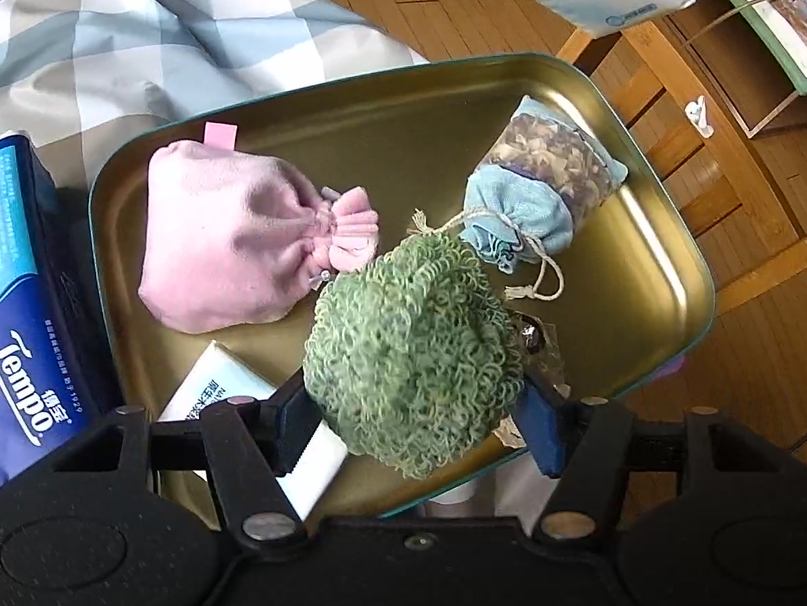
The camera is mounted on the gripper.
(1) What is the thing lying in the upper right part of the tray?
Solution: A small light blue drawstring sachet with dried bits inside
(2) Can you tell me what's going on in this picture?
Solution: A black gripper holds a fuzzy green looped object over a gold tray with a pink pouch, a blue sachet and a white packet on it, next to a checked cloth and a blue Tempo pack.
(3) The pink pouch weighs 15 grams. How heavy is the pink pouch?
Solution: The pink pouch weighs 15 grams.
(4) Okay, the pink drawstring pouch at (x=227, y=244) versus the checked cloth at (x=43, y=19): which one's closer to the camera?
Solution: the pink drawstring pouch
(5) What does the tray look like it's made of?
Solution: It appears to be made of shiny, gold-coloured metal.
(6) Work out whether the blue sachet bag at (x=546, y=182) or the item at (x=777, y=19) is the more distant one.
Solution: the item at (x=777, y=19)
